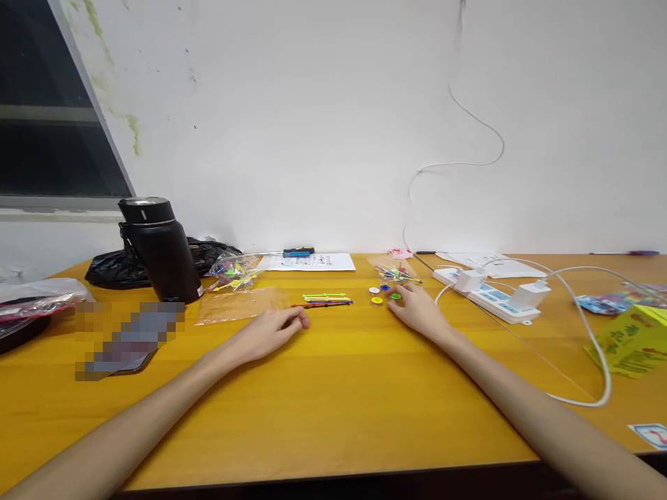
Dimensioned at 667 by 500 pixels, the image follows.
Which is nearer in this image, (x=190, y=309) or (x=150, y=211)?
(x=150, y=211)

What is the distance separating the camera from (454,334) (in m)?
0.35

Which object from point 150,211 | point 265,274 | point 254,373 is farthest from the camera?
point 265,274

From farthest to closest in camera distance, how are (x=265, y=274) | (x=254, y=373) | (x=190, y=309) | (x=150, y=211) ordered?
(x=265, y=274) → (x=190, y=309) → (x=150, y=211) → (x=254, y=373)

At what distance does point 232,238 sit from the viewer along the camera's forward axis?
2.246 feet

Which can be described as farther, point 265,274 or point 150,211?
point 265,274

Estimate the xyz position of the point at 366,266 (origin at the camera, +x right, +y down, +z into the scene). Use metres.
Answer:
(0.093, 0.065, 0.652)

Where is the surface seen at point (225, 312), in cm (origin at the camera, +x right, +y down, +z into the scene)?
(-21.0, 16.0, 41.3)

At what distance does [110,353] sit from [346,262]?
59.0cm

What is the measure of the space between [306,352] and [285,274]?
0.29 metres

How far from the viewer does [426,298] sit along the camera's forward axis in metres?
0.41

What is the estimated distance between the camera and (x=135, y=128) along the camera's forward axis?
1.577ft

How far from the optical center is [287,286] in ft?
1.73

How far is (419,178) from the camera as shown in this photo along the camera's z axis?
25.35 inches

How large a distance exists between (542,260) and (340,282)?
83.1 centimetres

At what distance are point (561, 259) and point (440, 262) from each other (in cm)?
53.1

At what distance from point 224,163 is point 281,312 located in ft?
1.77

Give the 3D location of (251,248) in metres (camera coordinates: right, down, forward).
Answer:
(-0.271, -0.004, 0.706)

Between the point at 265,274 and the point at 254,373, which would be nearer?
the point at 254,373

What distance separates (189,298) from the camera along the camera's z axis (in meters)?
0.44

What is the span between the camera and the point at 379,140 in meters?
0.57

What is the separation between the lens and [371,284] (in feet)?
1.86

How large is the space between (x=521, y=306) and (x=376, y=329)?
308 mm
